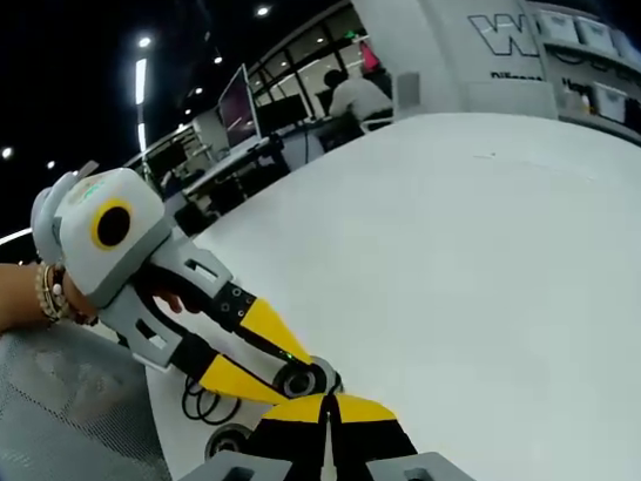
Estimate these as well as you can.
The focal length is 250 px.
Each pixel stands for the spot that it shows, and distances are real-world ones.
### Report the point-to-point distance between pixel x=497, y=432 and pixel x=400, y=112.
The distance of pixel x=497, y=432 from pixel x=400, y=112 is about 1.790 meters.

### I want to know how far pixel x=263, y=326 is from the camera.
Measured from the camera, pixel x=263, y=326 is 0.132 meters away.

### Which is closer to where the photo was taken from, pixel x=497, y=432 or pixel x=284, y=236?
Weighing pixel x=497, y=432 against pixel x=284, y=236 for camera distance, the nearer is pixel x=497, y=432.

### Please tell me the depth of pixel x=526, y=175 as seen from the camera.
The estimated depth of pixel x=526, y=175 from the camera is 0.259 meters.

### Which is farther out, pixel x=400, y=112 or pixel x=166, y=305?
Ranking pixel x=400, y=112 and pixel x=166, y=305 by depth, the farther comes out as pixel x=400, y=112.

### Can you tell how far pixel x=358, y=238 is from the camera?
The z-distance from the camera to pixel x=358, y=238 is 0.268 meters.

